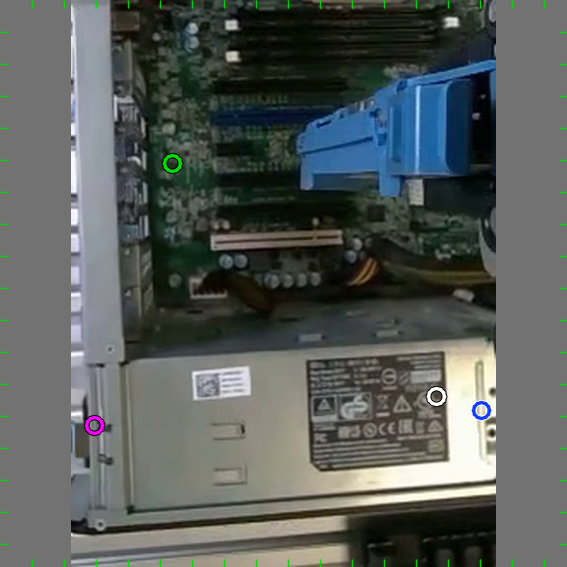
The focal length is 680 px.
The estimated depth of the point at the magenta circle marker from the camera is 30 centimetres.
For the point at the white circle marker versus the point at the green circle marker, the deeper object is the point at the green circle marker.
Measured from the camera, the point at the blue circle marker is 33 centimetres away.
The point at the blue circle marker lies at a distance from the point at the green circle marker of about 24 centimetres.
